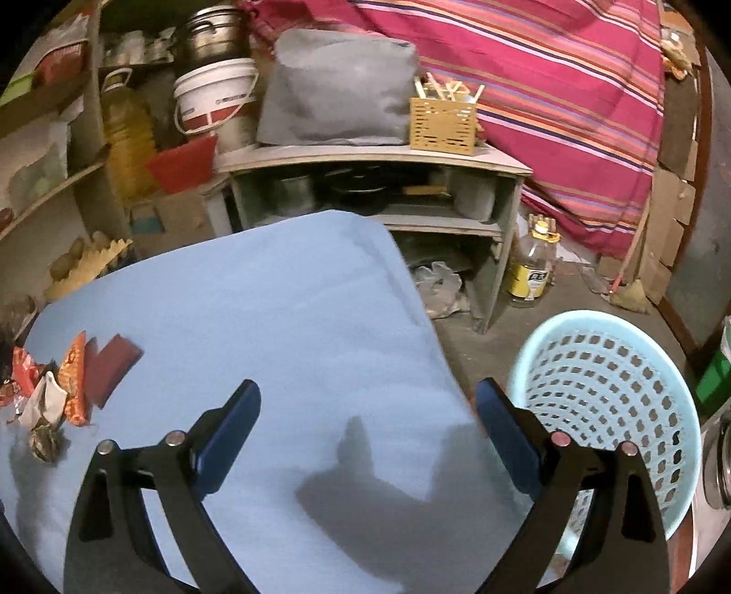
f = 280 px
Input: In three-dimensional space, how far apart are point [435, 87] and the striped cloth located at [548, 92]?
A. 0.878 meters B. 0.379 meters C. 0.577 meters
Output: C. 0.577 meters
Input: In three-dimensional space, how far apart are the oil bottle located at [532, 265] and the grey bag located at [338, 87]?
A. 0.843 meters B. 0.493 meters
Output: A. 0.843 meters
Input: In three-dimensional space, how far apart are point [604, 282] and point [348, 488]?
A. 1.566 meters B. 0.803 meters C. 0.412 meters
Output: A. 1.566 meters
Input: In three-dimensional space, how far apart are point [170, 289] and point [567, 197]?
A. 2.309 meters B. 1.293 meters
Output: B. 1.293 meters
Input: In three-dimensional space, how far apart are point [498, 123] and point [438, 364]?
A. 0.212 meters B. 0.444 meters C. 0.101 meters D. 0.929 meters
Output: D. 0.929 meters
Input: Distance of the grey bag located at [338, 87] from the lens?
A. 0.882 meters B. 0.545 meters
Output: B. 0.545 meters
